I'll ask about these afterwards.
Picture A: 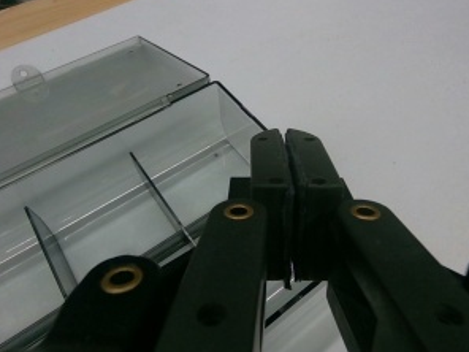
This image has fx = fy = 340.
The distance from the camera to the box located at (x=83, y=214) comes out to twenty-one centimetres.
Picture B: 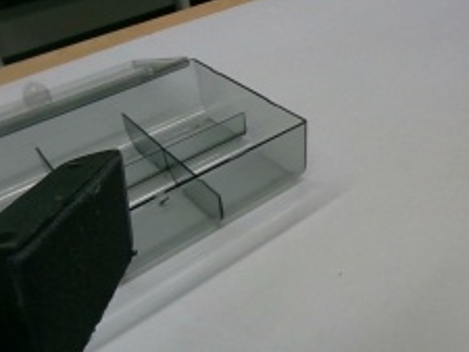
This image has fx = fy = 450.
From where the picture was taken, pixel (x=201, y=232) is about twenty-five centimetres away.
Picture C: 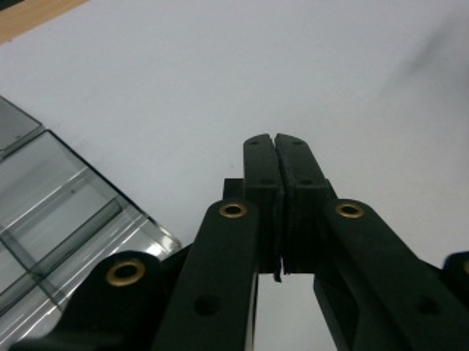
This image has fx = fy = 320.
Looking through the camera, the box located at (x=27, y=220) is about twenty-two centimetres away.
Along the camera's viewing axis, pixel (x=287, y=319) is eighteen centimetres out.
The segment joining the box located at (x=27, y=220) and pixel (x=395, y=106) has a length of thirty centimetres.
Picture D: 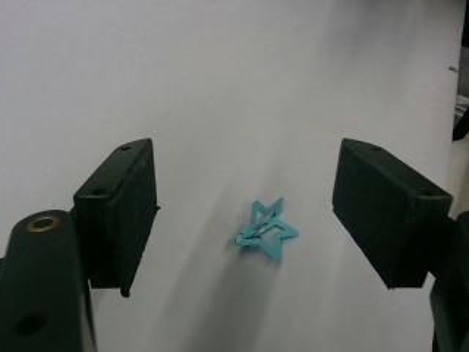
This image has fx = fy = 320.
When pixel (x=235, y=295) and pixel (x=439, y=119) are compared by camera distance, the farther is pixel (x=439, y=119).
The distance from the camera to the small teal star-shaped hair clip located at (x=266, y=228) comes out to fourteen centimetres.
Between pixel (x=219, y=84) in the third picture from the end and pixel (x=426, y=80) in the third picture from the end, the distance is eighteen centimetres.
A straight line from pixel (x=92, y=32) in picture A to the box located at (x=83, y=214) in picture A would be nineteen centimetres long.
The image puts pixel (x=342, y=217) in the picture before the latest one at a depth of seven centimetres.
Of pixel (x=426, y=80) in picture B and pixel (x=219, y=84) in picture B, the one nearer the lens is pixel (x=219, y=84) in picture B.
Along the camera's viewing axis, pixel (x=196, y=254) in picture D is thirteen centimetres out.
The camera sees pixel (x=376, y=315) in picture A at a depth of six centimetres.
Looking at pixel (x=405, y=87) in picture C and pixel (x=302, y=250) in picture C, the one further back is pixel (x=405, y=87) in picture C.
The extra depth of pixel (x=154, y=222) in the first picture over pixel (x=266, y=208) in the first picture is twelve centimetres.
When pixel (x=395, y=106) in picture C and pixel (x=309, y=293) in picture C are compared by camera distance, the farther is pixel (x=395, y=106) in picture C.
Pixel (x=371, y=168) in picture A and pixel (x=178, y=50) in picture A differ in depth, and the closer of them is pixel (x=371, y=168) in picture A.
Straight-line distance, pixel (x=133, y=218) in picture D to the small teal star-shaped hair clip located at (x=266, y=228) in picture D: seven centimetres.
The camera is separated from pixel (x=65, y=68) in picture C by thirty-one centimetres.
